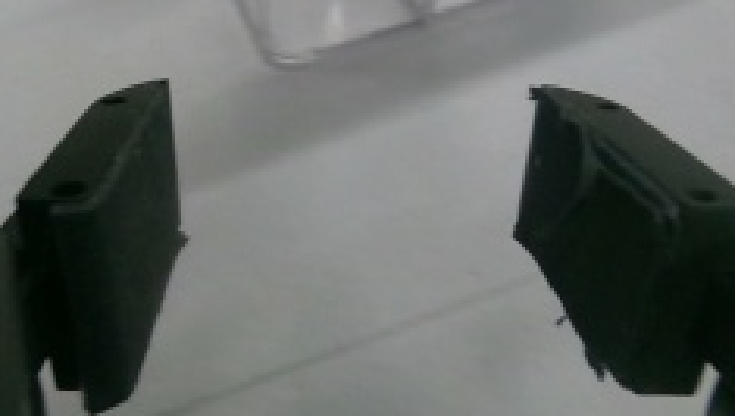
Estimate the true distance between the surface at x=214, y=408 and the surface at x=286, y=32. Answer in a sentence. In the real scene, the surface at x=214, y=408 and the surface at x=286, y=32 are separated by 9.5 centimeters, point to point.
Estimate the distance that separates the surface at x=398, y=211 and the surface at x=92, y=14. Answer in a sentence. The vector from the surface at x=398, y=211 to the surface at x=92, y=14 has a length of 9.5 centimeters.
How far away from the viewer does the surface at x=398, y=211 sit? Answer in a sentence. From the lens, the surface at x=398, y=211 is about 15.4 centimeters away.
